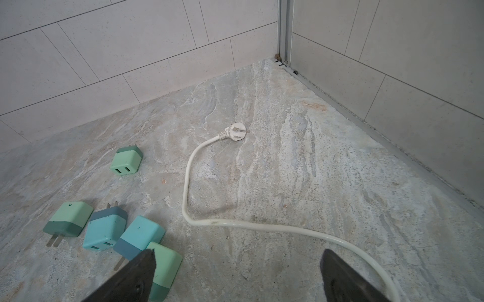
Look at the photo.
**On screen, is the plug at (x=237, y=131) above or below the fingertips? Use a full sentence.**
In the photo, the plug at (x=237, y=131) is above the fingertips.

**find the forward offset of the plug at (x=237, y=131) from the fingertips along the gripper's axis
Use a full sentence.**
The forward offset of the plug at (x=237, y=131) from the gripper's fingertips along the gripper's axis is 0.237 m.

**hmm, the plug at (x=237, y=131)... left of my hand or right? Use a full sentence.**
Measured against the claw, the plug at (x=237, y=131) lies right.

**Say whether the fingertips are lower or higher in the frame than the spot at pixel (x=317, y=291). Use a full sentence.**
The fingertips are higher in the frame.

